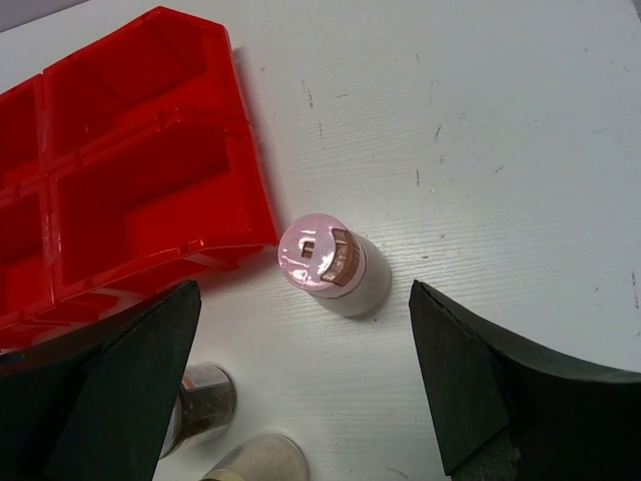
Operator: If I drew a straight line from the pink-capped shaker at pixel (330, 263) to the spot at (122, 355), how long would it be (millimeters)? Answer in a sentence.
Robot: The pink-capped shaker at pixel (330, 263) and the spot at (122, 355) are 141 millimeters apart.
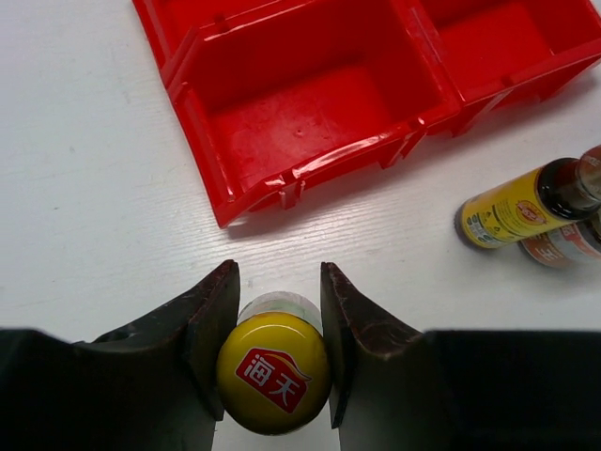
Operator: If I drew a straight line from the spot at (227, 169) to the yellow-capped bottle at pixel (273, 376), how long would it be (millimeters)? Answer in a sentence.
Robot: The spot at (227, 169) and the yellow-capped bottle at pixel (273, 376) are 195 millimeters apart.
